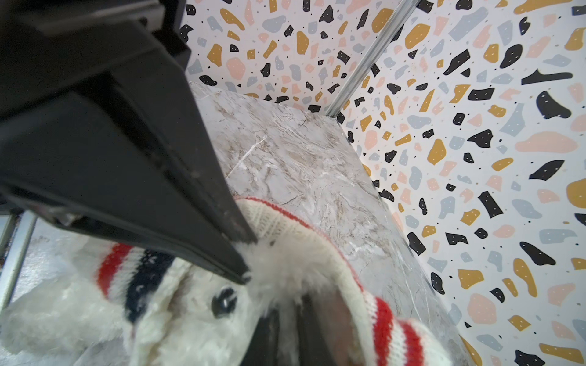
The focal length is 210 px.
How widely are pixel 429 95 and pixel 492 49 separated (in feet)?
0.446

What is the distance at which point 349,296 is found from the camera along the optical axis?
0.269 ft

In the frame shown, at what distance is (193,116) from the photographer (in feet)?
0.219

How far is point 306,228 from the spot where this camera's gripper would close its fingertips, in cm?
3.1

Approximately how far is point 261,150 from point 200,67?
11.78 inches

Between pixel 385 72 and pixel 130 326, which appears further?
pixel 385 72

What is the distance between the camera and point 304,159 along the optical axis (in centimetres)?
56.3

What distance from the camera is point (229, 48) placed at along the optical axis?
1.846 feet

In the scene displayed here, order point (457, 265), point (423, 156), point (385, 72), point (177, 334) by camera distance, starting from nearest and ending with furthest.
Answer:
point (177, 334) < point (457, 265) < point (423, 156) < point (385, 72)

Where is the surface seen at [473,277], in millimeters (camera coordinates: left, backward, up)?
(-433, -479, -211)

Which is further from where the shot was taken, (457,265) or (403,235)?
(403,235)

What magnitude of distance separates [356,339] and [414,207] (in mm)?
612

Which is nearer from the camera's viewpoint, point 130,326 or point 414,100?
point 130,326

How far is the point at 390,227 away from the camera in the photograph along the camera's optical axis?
0.575 m

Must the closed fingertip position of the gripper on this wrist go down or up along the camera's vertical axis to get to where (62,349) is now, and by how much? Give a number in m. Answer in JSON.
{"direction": "down", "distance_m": 0.106}

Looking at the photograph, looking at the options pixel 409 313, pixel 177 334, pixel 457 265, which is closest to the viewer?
pixel 177 334

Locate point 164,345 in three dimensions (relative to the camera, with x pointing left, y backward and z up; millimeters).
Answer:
(47, -78, -58)

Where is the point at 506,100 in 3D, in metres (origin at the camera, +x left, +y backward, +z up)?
(-0.471, -0.443, 0.163)

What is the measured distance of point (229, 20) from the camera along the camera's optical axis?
516 millimetres

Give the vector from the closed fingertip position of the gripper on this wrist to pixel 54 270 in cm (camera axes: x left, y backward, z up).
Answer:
(26.0, -13.5, -4.4)

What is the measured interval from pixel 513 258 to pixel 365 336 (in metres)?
0.571

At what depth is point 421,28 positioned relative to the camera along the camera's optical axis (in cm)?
58.3

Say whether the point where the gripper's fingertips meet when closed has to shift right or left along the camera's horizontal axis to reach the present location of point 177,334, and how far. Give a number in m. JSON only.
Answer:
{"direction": "left", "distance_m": 0.041}

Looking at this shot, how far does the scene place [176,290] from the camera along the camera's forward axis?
84 millimetres

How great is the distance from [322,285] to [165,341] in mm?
63

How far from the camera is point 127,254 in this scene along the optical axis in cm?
9.1
